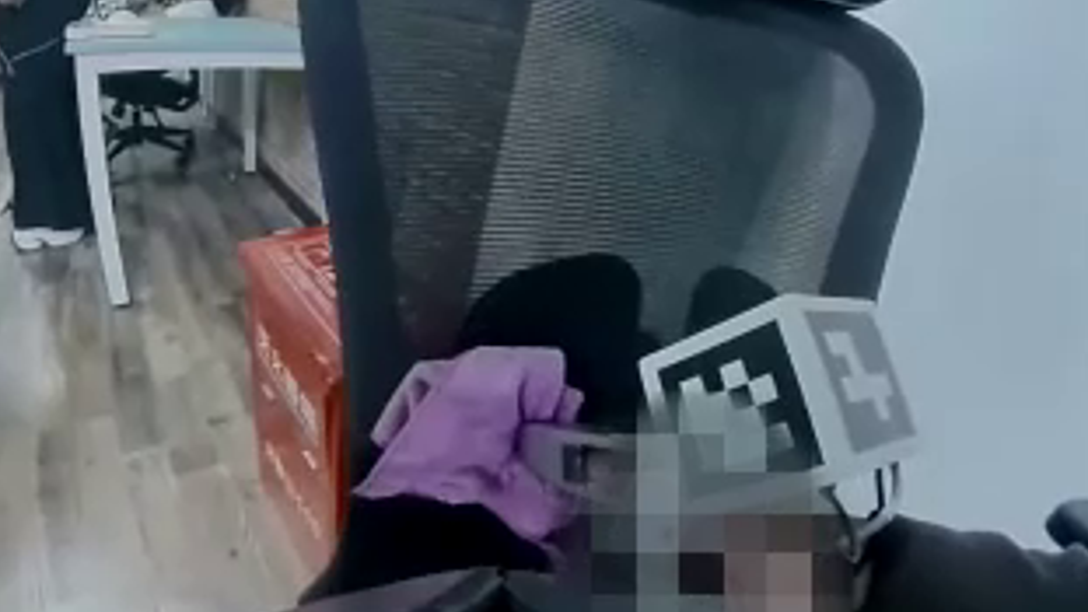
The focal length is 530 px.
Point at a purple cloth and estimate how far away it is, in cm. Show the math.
Position in the image: (446, 435)
Opposite edges: (465, 502), (507, 346)
Size in the image = sqrt((507 - 465)^2 + (502 - 346)^2) = 162 px
Real size: about 9.7 cm
Depth = focal length * real size / size in the image = 530 * 9.7 / 162 = 31.7 cm
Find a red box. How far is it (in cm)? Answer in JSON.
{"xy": [299, 410], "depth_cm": 68.0}
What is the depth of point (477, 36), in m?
0.313
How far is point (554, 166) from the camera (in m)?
0.338
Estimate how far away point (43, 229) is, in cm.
153.0
